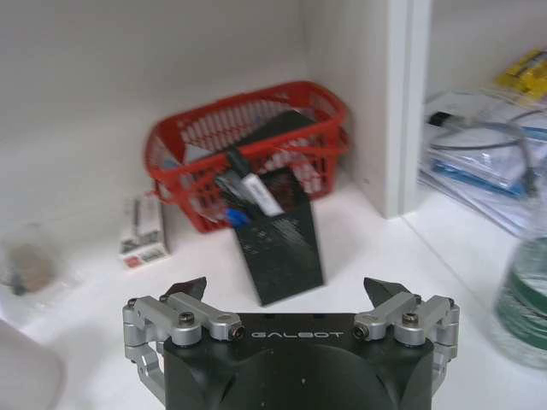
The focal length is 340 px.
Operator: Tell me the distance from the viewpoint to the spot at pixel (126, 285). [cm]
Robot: 40.3 centimeters.
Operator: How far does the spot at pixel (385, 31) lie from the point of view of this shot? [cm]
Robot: 28.0 centimeters.
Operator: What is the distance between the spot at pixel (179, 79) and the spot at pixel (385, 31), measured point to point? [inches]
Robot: 12.0 inches.
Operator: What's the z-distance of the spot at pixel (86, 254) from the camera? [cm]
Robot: 46.8 centimeters.
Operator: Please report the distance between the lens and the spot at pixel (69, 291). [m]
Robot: 0.415 meters.
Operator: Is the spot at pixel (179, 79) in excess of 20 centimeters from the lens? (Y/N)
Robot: Y.
